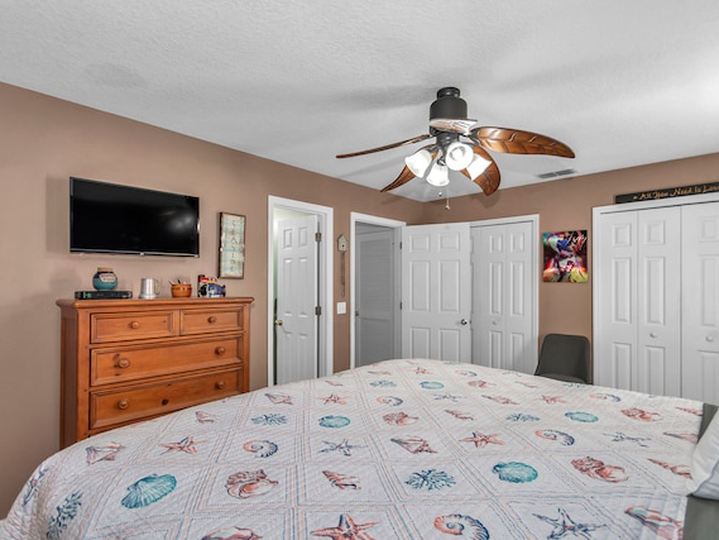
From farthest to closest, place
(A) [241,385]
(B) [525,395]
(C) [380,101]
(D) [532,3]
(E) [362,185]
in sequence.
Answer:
(E) [362,185] > (A) [241,385] > (C) [380,101] > (B) [525,395] > (D) [532,3]

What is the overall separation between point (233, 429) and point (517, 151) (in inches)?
74.3

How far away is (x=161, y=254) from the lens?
285 cm

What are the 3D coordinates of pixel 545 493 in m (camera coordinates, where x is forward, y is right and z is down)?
(1.09, 0.50, 0.60)

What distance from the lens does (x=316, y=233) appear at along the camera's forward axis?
4.17 metres

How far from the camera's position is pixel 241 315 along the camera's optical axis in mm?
2919

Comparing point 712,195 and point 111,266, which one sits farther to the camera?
point 712,195

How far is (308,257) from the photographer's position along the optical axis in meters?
4.23

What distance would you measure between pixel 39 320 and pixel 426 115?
102 inches

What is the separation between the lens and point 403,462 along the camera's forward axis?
129 cm

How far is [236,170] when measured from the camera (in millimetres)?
3385

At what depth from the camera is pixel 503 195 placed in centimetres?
454

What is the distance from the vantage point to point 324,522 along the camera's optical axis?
97cm

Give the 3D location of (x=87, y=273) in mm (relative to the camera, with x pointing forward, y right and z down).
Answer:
(2586, -1661, 23)

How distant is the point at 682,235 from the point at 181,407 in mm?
4085

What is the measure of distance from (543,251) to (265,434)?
3.58 metres

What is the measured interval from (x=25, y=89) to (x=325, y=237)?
2.43 metres

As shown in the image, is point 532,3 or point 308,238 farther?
point 308,238

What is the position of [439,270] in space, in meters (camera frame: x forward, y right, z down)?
(4.67, 0.90, 0.00)

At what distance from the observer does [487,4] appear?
1.58m

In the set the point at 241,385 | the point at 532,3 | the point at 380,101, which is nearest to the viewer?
the point at 532,3

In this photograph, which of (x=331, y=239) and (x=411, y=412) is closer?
(x=411, y=412)

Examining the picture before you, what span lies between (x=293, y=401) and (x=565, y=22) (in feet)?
6.56
